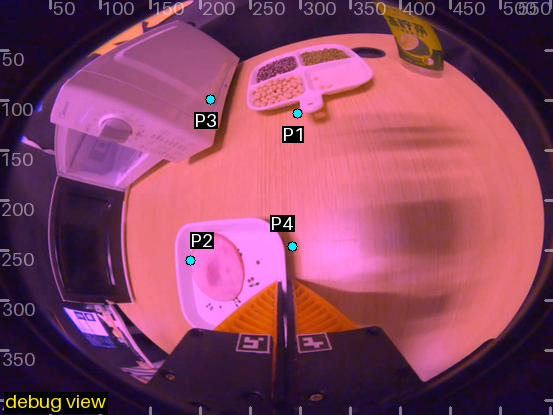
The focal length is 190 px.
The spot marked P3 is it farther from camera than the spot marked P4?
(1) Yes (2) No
1
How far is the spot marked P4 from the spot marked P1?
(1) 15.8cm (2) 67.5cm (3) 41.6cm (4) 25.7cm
1
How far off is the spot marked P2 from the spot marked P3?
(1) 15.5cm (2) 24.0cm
2
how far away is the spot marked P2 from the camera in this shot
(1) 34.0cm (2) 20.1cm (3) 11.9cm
2
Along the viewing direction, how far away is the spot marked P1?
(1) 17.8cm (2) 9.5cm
1
